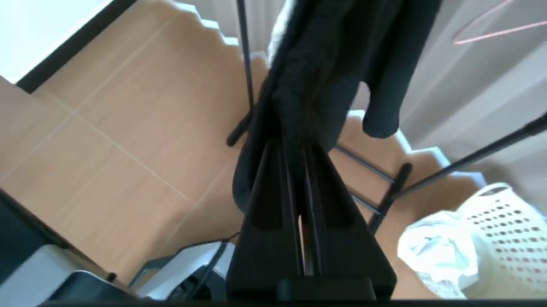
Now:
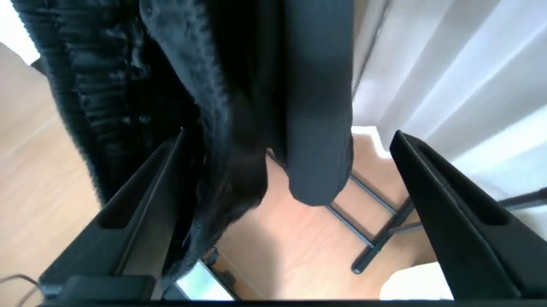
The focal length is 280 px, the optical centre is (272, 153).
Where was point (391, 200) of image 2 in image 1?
[387, 171]
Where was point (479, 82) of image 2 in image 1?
[456, 56]
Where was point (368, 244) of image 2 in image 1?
[375, 211]
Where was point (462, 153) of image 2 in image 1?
[445, 121]
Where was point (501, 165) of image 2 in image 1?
[477, 126]
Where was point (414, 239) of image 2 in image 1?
[413, 200]
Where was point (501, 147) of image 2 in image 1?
[477, 109]
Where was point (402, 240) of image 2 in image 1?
[403, 203]
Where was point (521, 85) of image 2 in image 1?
[492, 54]
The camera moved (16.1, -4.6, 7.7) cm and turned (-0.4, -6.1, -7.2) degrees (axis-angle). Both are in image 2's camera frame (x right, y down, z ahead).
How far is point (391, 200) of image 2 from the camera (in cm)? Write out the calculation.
Match in image 1: (387, 171)
Lens distortion: small
Without the rotation = (387, 171) rotated by (0.4, 6.1, 7.2) degrees = (420, 187)
Parallax in x = 420 - 391 = 29 px
Pixels from centre = 420 - 272 = 148 px
Depth = (focal length × move right - pixels from centre × move ahead) / parallax = (280 × 16.1 - 148 × 7.7) / 29 = (4508 - 1139.6) / 29 = 3368.4 / 29 = 116.2 cm
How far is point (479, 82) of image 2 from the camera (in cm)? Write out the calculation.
Match in image 1: (456, 56)
Lens distortion: small
Without the rotation = (456, 56) rotated by (0.4, 6.1, 7.2) degrees = (515, 73)
Parallax in x = 515 - 479 = 36 px
Pixels from centre = 515 - 272 = 243 px
Depth = (focal length × move right - pixels from centre × move ahead) / parallax = (280 × 16.1 - 243 × 7.7) / 36 = (4508 - 1871.1) / 36 = 2636.9 / 36 = 73.2 cm
